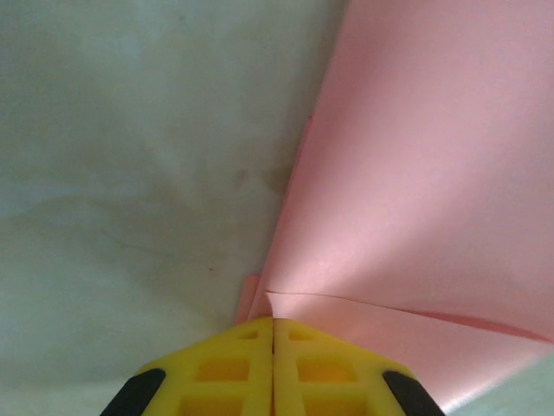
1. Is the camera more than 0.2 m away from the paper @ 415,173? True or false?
False
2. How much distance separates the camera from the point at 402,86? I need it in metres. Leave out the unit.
0.084
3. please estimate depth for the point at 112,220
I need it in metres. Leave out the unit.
0.082
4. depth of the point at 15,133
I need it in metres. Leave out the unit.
0.074
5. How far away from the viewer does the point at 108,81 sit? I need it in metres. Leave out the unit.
0.075
